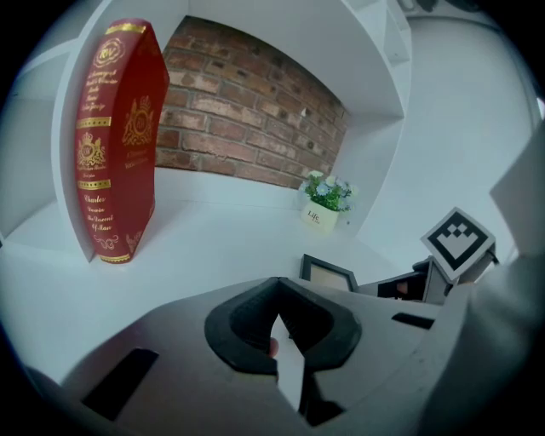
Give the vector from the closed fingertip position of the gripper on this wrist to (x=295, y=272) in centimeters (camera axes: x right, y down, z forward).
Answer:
(2.9, 3.9, 9.4)

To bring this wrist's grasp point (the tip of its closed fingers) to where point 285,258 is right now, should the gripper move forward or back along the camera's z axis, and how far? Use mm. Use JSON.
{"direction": "forward", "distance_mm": 120}

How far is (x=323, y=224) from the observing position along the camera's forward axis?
0.393 meters

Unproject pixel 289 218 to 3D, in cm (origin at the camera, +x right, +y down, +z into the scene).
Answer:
(5.2, 0.3, 41.1)

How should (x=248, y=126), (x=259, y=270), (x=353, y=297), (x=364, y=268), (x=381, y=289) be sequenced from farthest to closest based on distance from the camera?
1. (x=248, y=126)
2. (x=364, y=268)
3. (x=259, y=270)
4. (x=381, y=289)
5. (x=353, y=297)

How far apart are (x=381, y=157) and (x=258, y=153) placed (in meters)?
0.452

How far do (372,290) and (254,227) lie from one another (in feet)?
0.813

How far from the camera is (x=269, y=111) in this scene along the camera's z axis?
1.174 ft

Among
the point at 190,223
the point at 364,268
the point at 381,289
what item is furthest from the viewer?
the point at 364,268

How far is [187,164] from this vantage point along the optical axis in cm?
32.8

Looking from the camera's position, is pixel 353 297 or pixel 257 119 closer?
pixel 353 297

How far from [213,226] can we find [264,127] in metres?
0.363

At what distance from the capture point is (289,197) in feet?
1.586

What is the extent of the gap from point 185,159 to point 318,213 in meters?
0.441

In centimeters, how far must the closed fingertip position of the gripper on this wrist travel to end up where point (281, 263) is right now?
10.8

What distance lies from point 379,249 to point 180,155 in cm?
72.9

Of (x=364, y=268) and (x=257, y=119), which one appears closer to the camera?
(x=364, y=268)

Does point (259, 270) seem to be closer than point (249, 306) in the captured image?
No

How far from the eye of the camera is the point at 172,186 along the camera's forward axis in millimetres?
271

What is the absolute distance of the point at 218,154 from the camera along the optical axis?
35.9 centimetres

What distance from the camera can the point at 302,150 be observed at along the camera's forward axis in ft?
1.633

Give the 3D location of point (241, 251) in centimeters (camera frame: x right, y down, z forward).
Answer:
(-5.5, 5.8, 21.0)

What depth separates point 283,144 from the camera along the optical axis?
445mm

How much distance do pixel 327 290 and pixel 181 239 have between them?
21.6cm

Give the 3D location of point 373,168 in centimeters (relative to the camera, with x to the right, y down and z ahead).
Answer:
(37.3, -18.5, 39.4)

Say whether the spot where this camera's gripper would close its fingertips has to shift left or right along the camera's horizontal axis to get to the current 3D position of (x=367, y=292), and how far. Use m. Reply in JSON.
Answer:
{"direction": "right", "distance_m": 0.118}

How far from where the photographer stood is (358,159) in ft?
1.439
